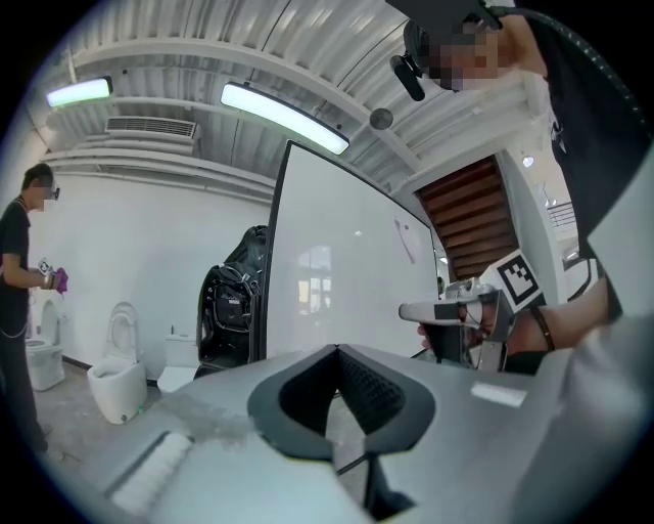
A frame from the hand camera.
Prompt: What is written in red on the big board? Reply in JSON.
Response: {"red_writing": null, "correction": "There is no red writing visible on the board; it looks mostly blank and white."}

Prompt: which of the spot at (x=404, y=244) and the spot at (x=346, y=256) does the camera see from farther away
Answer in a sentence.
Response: It would be the spot at (x=404, y=244).

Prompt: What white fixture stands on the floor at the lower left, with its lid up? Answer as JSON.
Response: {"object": "toilet"}

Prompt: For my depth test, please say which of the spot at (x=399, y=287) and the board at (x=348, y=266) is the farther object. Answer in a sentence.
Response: The more distant is the spot at (x=399, y=287).

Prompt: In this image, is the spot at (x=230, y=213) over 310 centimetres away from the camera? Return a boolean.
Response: false

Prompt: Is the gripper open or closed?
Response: The gripper looks open, with a gap between its dark jaws.

